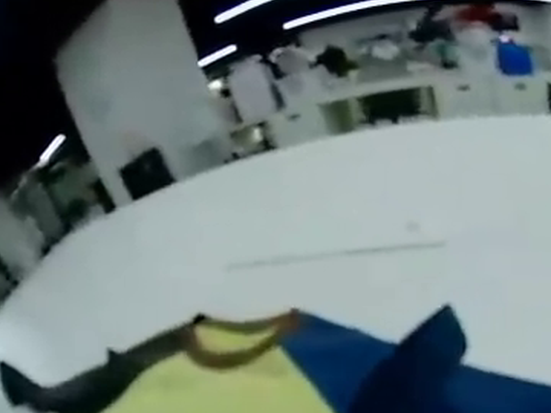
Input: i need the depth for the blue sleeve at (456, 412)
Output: 14cm.
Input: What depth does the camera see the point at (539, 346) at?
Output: Estimated at 16cm.
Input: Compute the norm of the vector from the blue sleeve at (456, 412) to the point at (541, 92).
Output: I'd say 234cm.
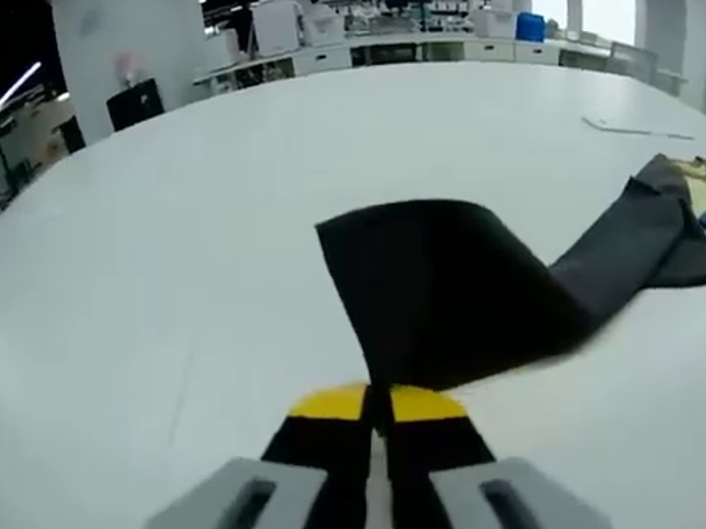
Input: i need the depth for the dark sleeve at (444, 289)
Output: 12cm.
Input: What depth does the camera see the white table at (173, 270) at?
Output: Estimated at 23cm.
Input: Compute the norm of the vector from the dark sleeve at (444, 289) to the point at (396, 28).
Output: I'd say 379cm.
